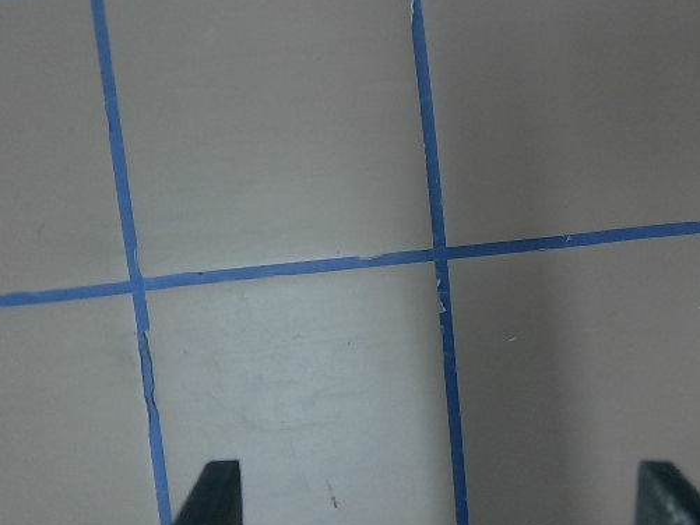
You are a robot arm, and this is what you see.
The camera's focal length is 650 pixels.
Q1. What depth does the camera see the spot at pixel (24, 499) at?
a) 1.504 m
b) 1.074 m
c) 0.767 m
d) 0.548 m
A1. d

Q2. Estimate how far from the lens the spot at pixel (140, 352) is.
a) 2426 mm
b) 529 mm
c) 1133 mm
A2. b

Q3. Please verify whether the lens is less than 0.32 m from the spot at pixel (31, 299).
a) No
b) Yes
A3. a

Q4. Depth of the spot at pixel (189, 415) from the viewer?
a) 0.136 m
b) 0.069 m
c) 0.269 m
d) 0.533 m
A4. d

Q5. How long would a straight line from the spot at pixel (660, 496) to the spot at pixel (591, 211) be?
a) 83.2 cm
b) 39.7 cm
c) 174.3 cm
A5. b

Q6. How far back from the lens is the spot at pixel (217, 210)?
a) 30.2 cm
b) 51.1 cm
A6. b

